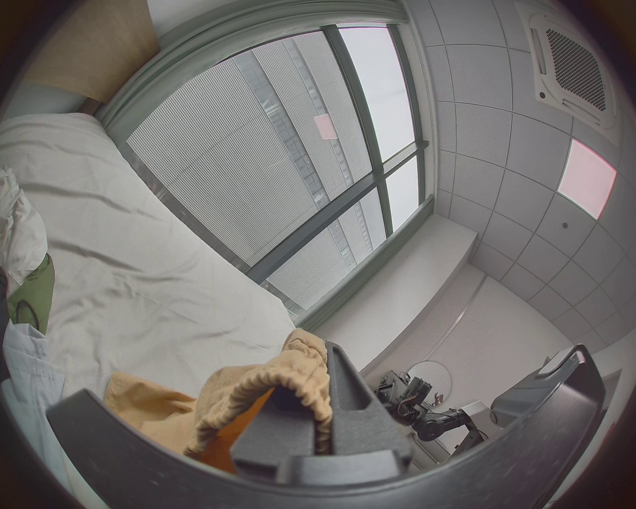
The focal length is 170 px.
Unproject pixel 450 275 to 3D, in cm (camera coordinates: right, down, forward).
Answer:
(171.2, 26.7, 188.1)

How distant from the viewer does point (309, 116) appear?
1086 millimetres

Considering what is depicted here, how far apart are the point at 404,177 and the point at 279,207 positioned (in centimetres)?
162.3

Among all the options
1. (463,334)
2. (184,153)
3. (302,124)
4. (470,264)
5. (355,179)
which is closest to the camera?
(184,153)

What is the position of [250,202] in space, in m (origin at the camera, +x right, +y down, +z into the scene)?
(-0.508, -0.396, 1.209)

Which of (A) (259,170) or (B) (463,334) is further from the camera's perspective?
(B) (463,334)

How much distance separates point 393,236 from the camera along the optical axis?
2.153 m

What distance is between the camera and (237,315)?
0.729 meters

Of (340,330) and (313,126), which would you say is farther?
(340,330)

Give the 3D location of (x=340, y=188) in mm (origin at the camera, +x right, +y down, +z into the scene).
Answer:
(219, -655, 1597)

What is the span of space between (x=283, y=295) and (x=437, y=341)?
2.288 metres

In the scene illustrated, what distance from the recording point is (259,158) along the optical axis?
3.553ft

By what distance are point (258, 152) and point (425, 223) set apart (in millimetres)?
2489

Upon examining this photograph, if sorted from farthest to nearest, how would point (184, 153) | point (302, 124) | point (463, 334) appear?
point (463, 334), point (302, 124), point (184, 153)

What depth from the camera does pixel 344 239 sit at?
1.834 metres

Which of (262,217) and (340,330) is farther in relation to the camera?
(340,330)

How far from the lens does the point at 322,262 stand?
1.821m

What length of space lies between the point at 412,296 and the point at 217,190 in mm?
2267

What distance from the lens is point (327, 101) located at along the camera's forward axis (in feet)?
3.535

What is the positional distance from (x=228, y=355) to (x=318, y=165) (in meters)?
1.428

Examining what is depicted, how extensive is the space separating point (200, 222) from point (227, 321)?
81.7 cm

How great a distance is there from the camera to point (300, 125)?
3.594 feet

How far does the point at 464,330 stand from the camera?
1.947 metres
